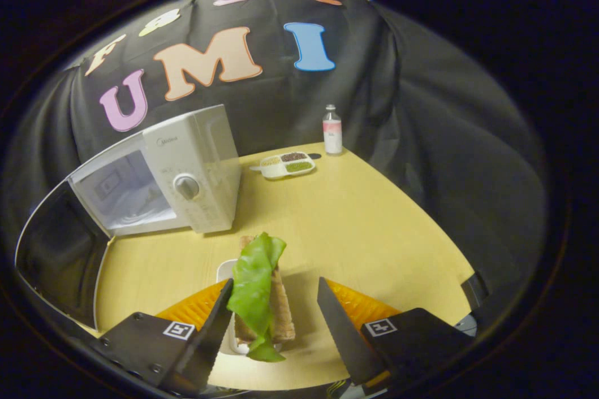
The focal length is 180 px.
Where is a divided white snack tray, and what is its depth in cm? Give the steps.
Pixel: (287, 164)
Edges: (257, 170), (313, 160)
Size in the image = sqrt((313 - 257)^2 + (170 - 160)^2) = 57 px
Physical size ≈ 17.1 cm
Distance from the camera = focal length * physical size / size in the image = 180 * 17.1 / 57 = 54.0 cm
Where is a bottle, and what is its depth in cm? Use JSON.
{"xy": [332, 130], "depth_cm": 49.1}
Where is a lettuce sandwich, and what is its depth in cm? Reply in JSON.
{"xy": [259, 293], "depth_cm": 11.3}
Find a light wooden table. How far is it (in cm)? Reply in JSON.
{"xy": [365, 226], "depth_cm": 30.3}
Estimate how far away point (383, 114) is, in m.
0.601
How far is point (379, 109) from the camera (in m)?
0.587
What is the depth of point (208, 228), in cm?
32.9
